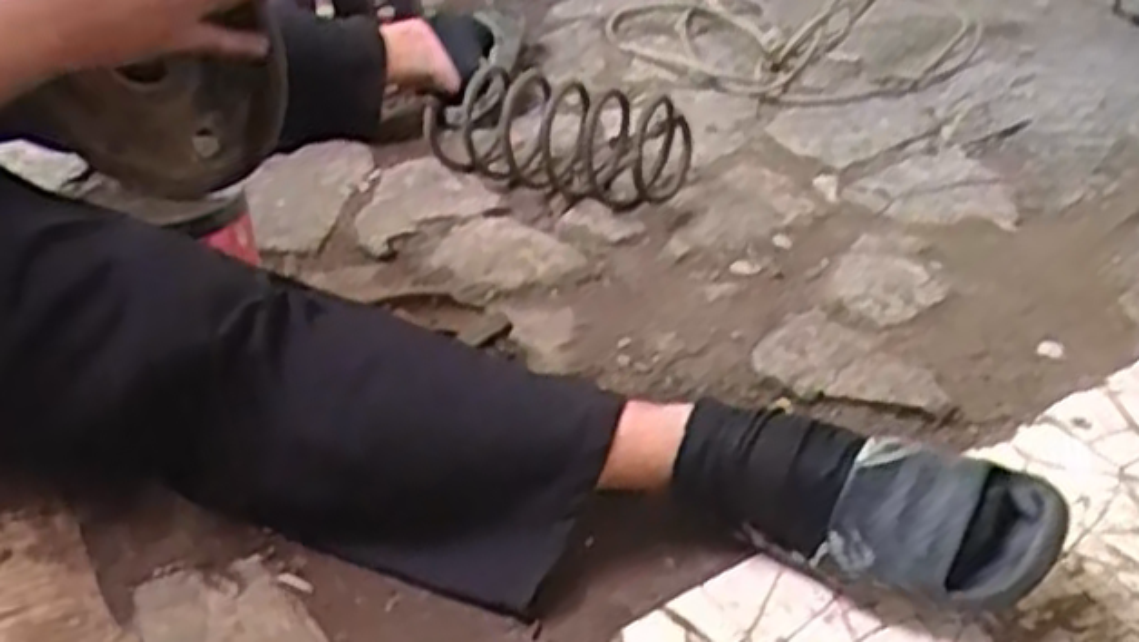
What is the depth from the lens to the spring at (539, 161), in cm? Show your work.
Edge pixels: (426, 108), (692, 163)
True size across the view ≈ 32.6 cm
Size in the image = √((692 - 426)² + (163 - 108)²) = 272 px
Focal length ≈ 1220 px
Distance from the camera = focal length · true size / size in the image = 1220 · 32.6 / 272 = 146.2 cm
